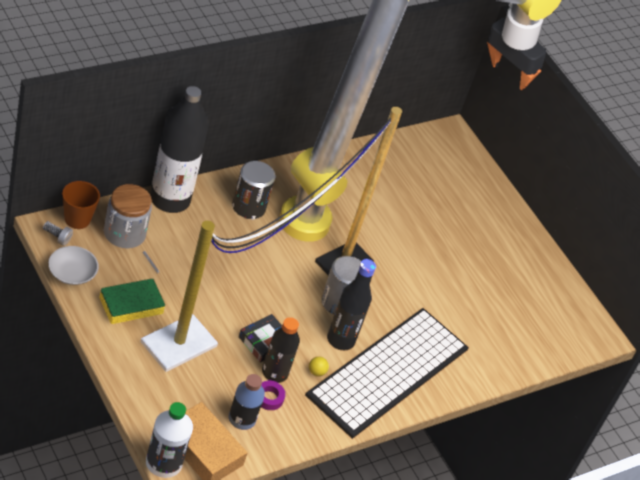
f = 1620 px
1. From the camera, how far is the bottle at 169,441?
Maybe 2.88 m.
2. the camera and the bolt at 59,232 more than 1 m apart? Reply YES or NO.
YES
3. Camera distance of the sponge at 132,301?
Looks like 3.19 m.
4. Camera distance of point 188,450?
Looks like 2.98 m.
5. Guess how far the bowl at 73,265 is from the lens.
Maybe 3.25 m.
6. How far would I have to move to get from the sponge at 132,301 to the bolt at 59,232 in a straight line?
The distance is about 0.22 m.
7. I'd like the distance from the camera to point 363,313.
Around 3.18 m.
